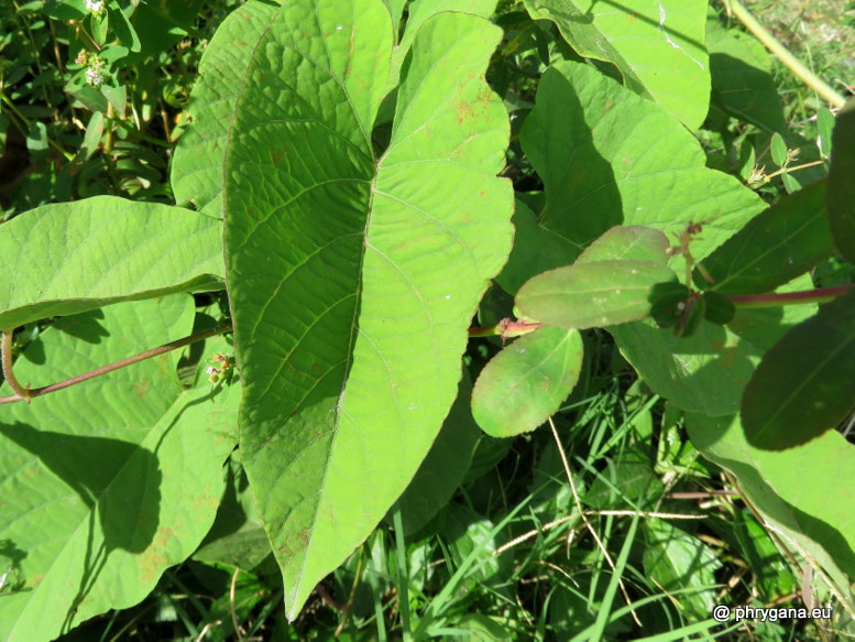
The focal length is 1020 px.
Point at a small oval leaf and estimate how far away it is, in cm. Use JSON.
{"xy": [592, 293], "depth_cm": 17.8}
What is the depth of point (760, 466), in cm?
24.7
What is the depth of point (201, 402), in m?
0.26
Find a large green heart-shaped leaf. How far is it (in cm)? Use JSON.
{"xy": [357, 260], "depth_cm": 21.4}
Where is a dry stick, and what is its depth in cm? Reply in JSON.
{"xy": [587, 522], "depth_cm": 27.8}
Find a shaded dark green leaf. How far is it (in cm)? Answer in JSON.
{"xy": [771, 246], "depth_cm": 18.2}
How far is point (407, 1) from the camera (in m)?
0.28
